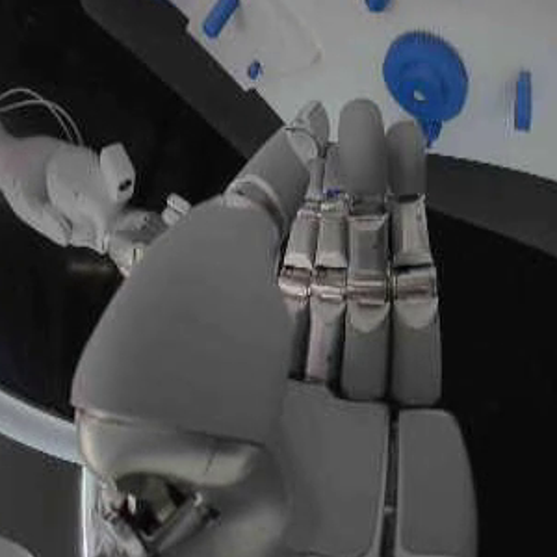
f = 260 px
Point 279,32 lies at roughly 19.5 centimetres from the camera.
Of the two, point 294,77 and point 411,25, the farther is point 294,77.
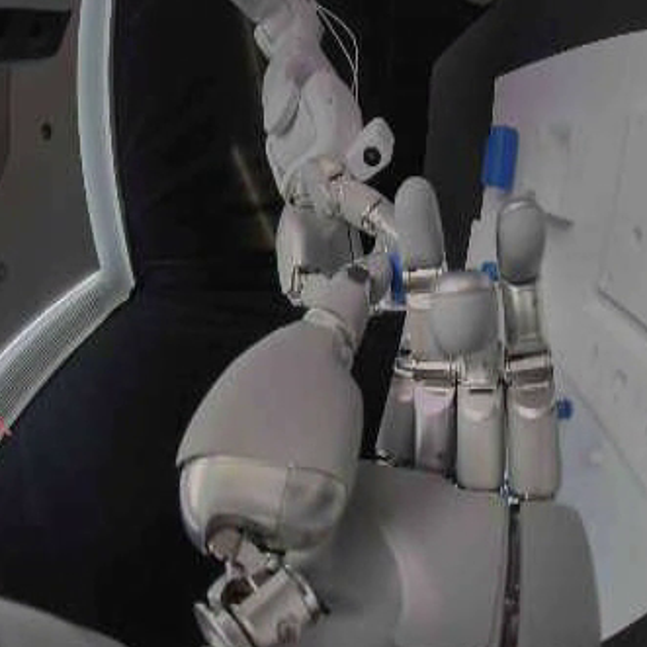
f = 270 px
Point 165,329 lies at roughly 125.0 centimetres from the camera.
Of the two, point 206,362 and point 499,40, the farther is point 206,362.
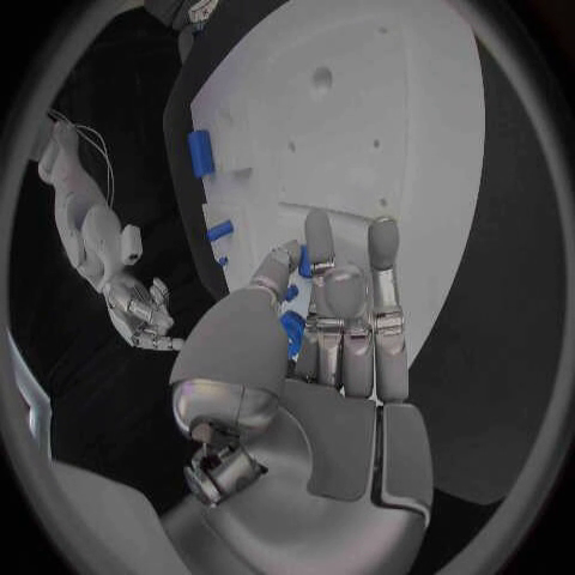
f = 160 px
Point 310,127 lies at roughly 10.6 centimetres from the camera.
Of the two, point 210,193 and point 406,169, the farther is point 210,193.
